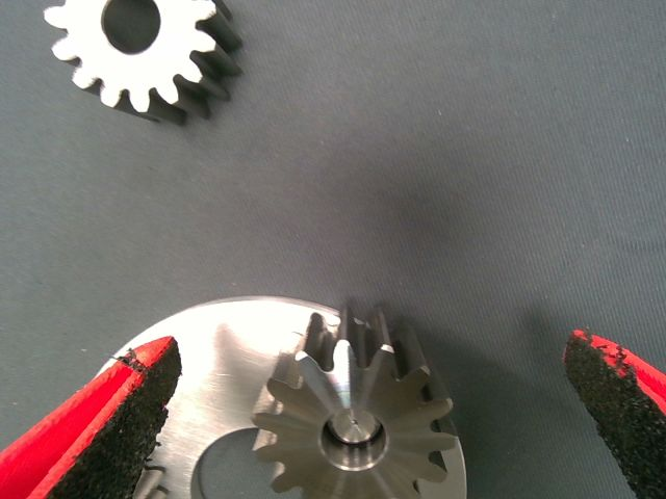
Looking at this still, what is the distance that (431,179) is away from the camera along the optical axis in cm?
12.4

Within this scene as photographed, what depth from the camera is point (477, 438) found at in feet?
0.454

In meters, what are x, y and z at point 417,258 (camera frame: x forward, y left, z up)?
(0.128, -0.025, -0.005)

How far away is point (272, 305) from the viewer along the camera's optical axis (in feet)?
0.414

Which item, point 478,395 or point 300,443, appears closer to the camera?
point 300,443

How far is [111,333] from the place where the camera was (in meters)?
0.136

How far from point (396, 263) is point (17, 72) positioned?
130 millimetres

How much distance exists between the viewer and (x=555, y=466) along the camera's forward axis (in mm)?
139

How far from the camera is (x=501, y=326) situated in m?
0.132

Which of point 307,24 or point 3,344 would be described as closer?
point 307,24

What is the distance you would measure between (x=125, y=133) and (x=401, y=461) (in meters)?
0.123

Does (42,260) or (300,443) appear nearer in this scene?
(300,443)

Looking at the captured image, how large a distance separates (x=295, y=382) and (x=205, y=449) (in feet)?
0.207

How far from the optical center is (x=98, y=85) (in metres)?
0.105

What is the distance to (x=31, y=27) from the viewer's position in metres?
0.117

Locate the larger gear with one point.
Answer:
(355, 422)

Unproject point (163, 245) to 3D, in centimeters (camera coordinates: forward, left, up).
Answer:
(13.0, 5.7, -0.1)
